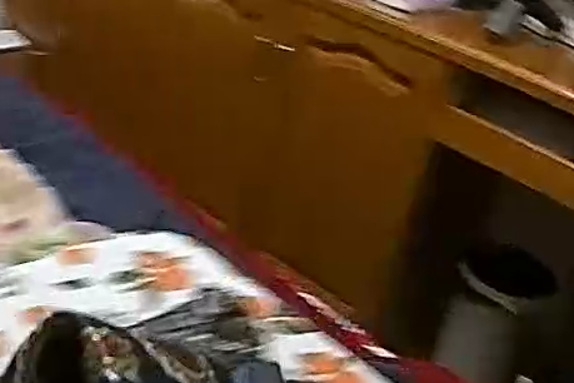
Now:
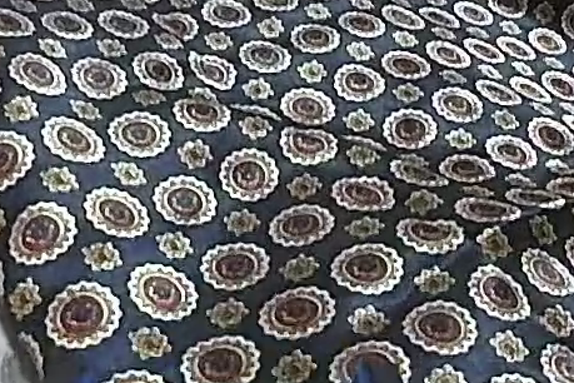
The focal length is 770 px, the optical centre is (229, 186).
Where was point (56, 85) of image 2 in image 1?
out of view
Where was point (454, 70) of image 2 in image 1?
out of view
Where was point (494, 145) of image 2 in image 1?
out of view
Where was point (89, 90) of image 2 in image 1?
out of view
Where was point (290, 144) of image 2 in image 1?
out of view
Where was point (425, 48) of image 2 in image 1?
out of view
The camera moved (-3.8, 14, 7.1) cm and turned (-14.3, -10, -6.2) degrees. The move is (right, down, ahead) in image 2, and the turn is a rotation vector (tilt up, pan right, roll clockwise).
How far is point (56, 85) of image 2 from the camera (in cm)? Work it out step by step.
In image 1: out of view, so can't triangulate
Depth ≈ 20.4 cm
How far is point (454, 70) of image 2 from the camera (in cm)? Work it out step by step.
In image 1: out of view, so can't triangulate
Depth ≈ 25.0 cm
